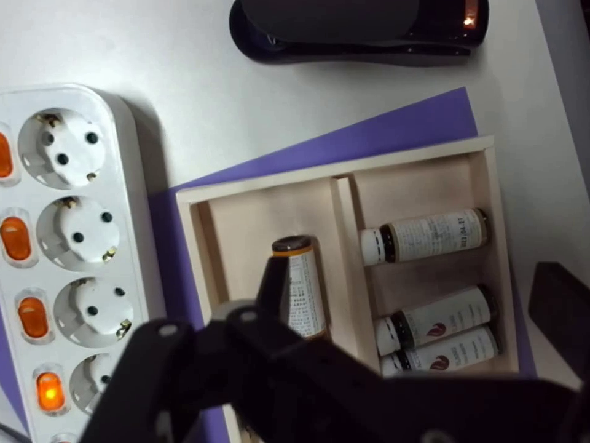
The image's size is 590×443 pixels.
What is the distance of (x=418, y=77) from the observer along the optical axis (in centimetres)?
26.8

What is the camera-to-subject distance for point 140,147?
26.7cm

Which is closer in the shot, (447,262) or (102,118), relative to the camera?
(102,118)

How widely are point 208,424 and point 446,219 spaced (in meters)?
0.203

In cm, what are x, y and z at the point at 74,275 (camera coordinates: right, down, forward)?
(-11.1, 2.8, 23.8)

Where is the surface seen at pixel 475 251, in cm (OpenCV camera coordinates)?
(11.6, 2.0, 28.3)

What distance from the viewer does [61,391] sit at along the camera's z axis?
251 mm

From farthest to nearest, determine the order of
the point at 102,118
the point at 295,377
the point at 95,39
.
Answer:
the point at 95,39 > the point at 102,118 > the point at 295,377

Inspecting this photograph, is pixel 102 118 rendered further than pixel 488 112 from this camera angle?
No

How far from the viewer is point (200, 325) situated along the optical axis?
0.940ft

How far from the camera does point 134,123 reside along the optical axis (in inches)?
10.00

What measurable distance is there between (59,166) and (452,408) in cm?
22.7

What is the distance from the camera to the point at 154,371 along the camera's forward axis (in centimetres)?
9.6

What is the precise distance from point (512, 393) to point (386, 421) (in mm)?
33

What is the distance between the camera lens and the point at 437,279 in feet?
0.938

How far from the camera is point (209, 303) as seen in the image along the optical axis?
25.9 centimetres

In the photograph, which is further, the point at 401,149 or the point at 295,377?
the point at 401,149

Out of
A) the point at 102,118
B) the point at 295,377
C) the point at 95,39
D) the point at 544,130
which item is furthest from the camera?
the point at 544,130

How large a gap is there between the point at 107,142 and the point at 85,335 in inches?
4.15

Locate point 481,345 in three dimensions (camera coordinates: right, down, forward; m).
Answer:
(0.117, 0.078, 0.274)

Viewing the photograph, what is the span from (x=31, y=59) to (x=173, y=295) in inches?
5.95

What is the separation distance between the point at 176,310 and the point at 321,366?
0.692ft

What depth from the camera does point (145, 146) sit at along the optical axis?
26.7 centimetres
